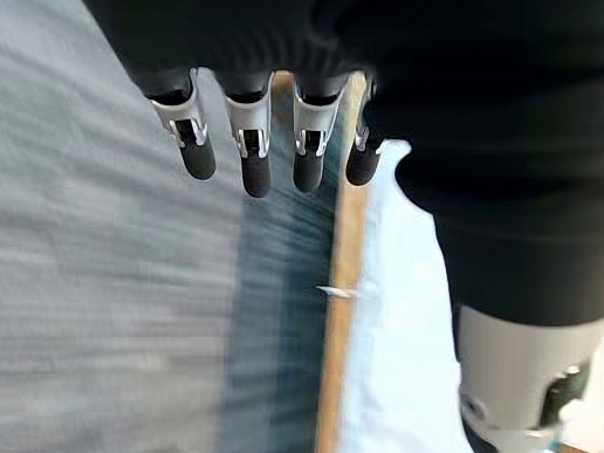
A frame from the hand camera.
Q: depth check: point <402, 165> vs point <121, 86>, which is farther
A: Point <121, 86>
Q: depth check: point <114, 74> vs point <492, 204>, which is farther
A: Point <114, 74>
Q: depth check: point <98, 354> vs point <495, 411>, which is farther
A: Point <98, 354>
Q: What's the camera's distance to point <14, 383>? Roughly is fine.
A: 477 millimeters
